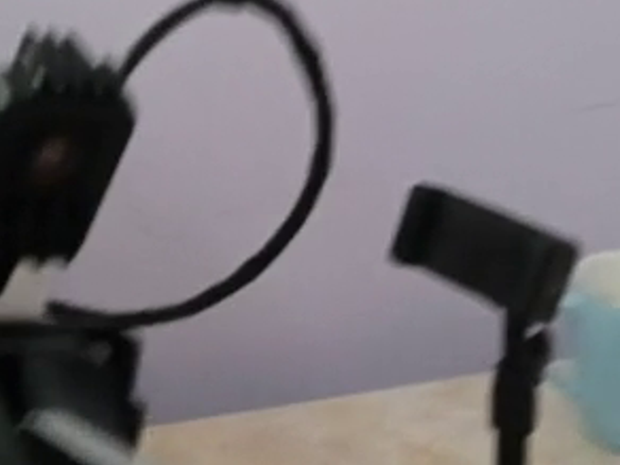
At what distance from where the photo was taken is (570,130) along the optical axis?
77.8cm

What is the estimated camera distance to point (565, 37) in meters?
0.750

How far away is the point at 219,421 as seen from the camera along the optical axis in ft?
2.388

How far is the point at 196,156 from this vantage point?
2.353ft

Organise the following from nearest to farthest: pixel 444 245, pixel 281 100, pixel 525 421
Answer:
pixel 444 245 < pixel 525 421 < pixel 281 100

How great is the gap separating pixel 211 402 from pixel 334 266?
13.6cm

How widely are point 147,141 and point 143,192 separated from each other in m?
0.035

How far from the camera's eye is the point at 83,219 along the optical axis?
0.254 m

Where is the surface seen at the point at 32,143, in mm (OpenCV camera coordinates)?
(-60, -19, 230)

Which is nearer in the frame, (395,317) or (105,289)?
(105,289)

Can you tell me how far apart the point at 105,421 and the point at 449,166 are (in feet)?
1.771

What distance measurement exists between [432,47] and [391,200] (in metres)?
0.111

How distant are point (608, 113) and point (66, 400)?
24.16 inches

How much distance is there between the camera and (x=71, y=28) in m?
0.665

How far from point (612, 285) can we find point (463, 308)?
0.502 feet

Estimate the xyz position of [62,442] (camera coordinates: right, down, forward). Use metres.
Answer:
(-0.051, 0.043, 0.219)

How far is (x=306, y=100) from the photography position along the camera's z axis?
2.367 feet

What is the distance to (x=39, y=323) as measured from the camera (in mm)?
281

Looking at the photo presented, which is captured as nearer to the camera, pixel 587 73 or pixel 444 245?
pixel 444 245

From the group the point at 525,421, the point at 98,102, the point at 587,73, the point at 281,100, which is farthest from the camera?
the point at 587,73

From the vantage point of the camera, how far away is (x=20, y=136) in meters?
0.228

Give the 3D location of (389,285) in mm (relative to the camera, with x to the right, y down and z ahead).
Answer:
(58, 39, 788)

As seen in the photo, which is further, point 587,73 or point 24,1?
point 587,73
